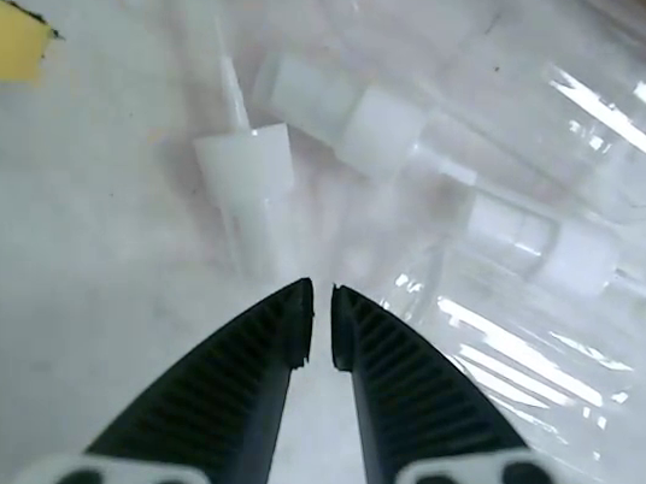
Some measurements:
Depth to pixel <200, 242>, please. Report lengths in cm. Answer in JSON.
Answer: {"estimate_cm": 16.3}
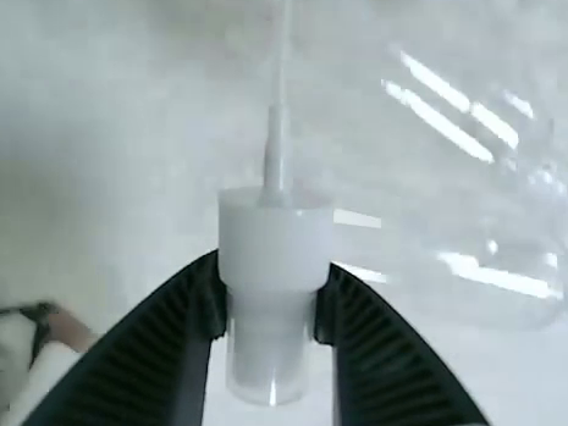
Depth to pixel <549, 398>, please. Report lengths in cm. Answer in JSON.
Answer: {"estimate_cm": 24.0}
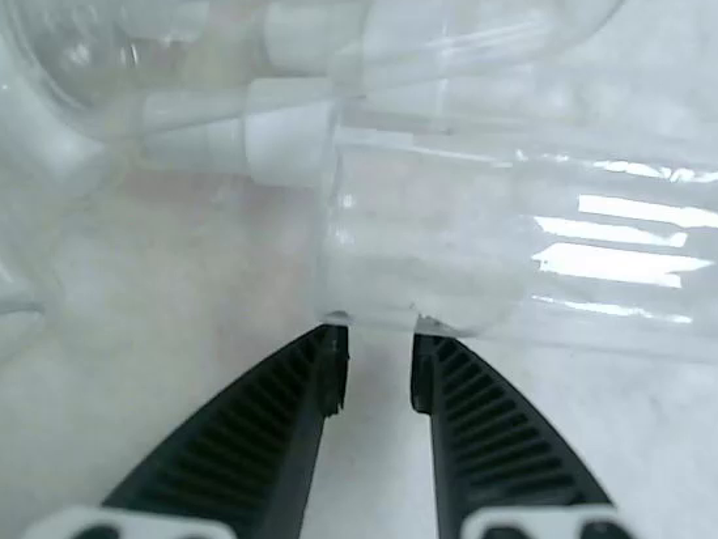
Depth to pixel <493, 455>, please. Report lengths in cm. Answer in JSON.
Answer: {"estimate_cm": 9.5}
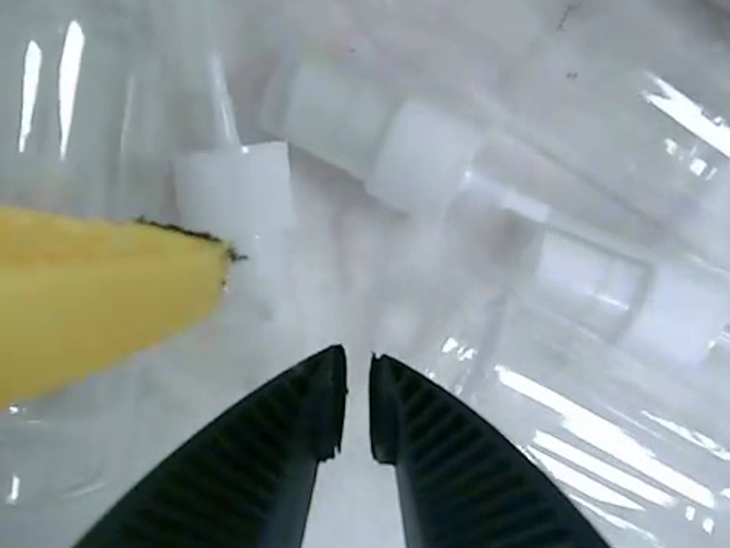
Depth to pixel <233, 358>, please. Report lengths in cm. Answer in JSON.
Answer: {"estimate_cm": 16.5}
